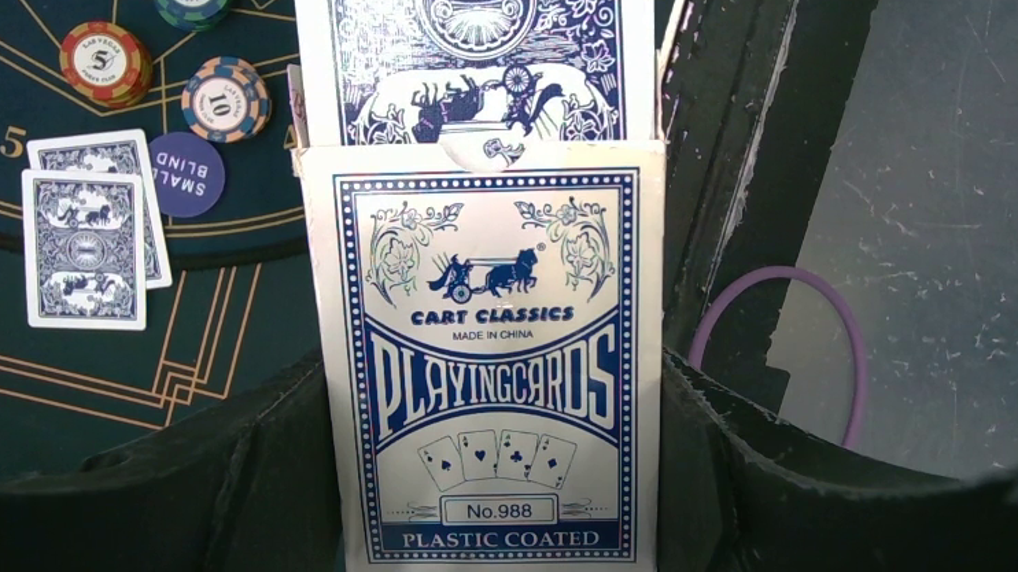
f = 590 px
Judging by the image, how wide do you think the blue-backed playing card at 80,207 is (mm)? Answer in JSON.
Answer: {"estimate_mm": 65}
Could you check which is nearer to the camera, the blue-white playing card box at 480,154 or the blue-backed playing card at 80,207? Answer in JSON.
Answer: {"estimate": "blue-white playing card box"}
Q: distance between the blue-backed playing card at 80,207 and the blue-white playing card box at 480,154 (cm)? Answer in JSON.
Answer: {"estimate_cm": 32.5}
